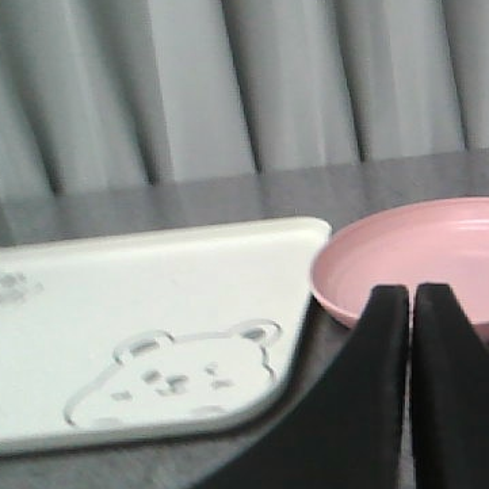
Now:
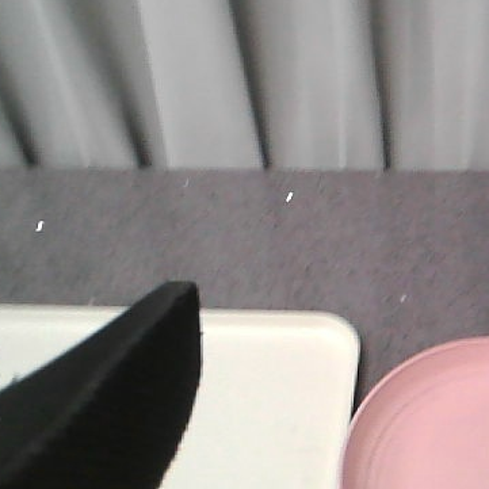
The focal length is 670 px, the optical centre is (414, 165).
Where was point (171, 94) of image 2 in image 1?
[176, 112]
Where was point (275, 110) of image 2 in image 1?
[263, 121]
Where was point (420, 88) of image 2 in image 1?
[382, 88]
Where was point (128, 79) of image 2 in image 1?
[141, 107]
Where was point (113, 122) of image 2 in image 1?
[128, 145]
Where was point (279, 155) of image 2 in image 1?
[269, 160]
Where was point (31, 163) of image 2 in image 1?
[58, 196]
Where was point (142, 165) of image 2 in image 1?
[153, 183]
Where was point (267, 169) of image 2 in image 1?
[259, 173]
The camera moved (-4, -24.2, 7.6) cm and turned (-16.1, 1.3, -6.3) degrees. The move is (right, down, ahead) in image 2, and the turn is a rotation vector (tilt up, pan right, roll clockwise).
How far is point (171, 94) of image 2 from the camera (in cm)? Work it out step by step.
Match in image 1: (176, 112)
Lens distortion: small
With the camera's turn undone = (176, 112) rotated by (16.1, -1.3, 6.3) degrees = (160, -118)
Parallax in y = -118 − 94 = -212 px
Pixels from centre = -118 − 165 = -283 px
Depth = (focal length × move down − pixels from centre × move ahead) / parallax = (670 × (-24.2) − (-283) × 7.6) / (-212) = (-16214 − (-2150.8)) / (-212) = -14063.2 / (-212) = 66.3 cm
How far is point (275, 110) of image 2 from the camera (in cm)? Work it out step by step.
Match in image 1: (263, 121)
Lens distortion: small
With the camera's turn undone = (263, 121) rotated by (16.1, -1.3, 6.3) degrees = (254, -96)
Parallax in y = -96 − 110 = -206 px
Pixels from centre = -96 − 165 = -261 px
Depth = (focal length × move down − pixels from centre × move ahead) / parallax = (670 × (-24.2) − (-261) × 7.6) / (-206) = (-16214 − (-1983.6)) / (-206) = -14230.4 / (-206) = 69.1 cm
